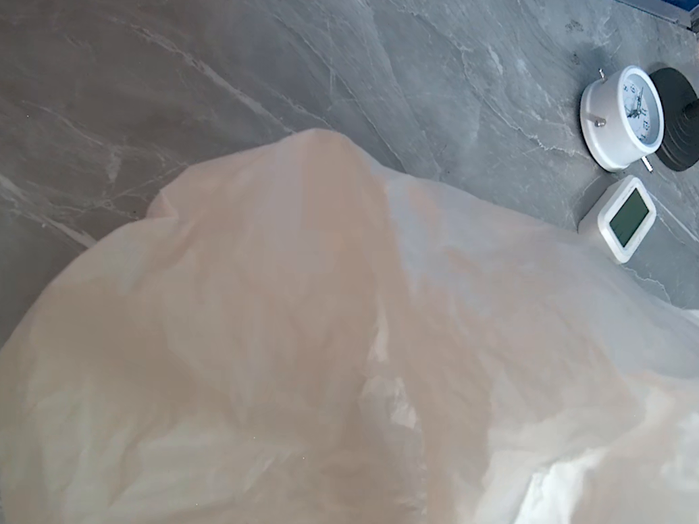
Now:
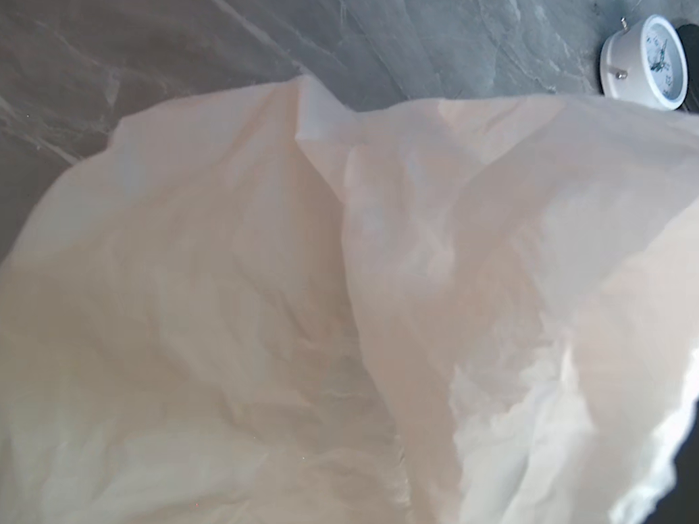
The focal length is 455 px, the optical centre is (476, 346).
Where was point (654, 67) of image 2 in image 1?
[631, 114]
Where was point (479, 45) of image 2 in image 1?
[463, 101]
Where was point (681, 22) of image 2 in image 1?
[657, 66]
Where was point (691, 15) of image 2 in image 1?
[668, 57]
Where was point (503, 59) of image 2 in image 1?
[486, 112]
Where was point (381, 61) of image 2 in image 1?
[369, 122]
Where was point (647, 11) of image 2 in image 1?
[624, 58]
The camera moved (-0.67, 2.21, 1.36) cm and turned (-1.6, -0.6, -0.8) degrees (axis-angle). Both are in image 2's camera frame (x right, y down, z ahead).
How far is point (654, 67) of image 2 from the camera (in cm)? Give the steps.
Same point in image 1: (631, 114)
Lens distortion: small, but non-square pixels can throw off triangulation
Depth by eye ≈ 42.8 cm
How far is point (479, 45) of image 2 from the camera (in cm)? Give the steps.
Same point in image 1: (463, 101)
Lens distortion: small, but non-square pixels can throw off triangulation
Depth by eye ≈ 36.6 cm
